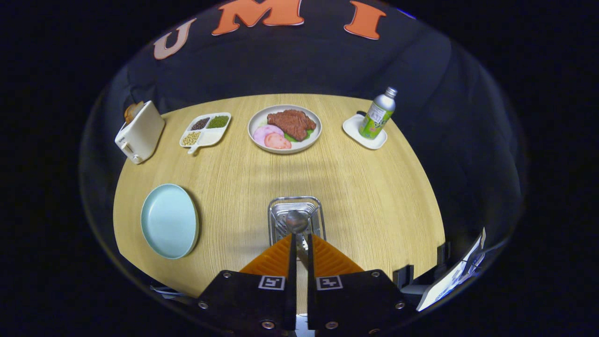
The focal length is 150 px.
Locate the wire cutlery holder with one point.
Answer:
(272, 216)

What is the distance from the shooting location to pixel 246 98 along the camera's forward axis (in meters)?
0.53

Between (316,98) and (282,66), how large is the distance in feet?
0.72

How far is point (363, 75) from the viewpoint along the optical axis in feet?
1.64

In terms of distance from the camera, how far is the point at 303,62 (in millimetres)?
453

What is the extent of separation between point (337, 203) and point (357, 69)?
62.8 centimetres

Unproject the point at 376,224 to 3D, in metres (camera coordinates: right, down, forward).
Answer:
(0.162, 0.127, 0.295)

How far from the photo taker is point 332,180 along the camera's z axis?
34.7cm

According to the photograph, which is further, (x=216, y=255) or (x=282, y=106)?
(x=282, y=106)

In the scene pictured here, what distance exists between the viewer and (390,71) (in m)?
0.45

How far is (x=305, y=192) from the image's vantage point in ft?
1.07

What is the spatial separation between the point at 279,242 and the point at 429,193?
0.47m

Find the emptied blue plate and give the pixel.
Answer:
[169, 220]

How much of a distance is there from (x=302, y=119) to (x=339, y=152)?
5.87 inches

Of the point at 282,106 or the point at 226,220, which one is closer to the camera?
the point at 226,220

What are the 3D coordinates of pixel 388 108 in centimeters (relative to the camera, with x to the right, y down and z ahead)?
(21.3, -19.0, 30.7)

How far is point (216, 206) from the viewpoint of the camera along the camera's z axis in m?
0.29

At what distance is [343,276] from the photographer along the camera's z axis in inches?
2.56

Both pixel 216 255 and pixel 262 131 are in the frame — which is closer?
pixel 216 255
